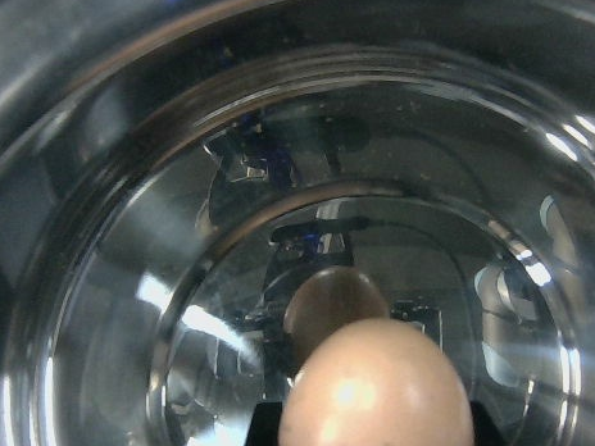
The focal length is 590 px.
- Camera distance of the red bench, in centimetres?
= Not in frame.
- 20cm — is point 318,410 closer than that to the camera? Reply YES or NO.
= YES.
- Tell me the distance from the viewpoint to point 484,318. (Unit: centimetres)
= 18.7
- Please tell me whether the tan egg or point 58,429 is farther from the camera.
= point 58,429
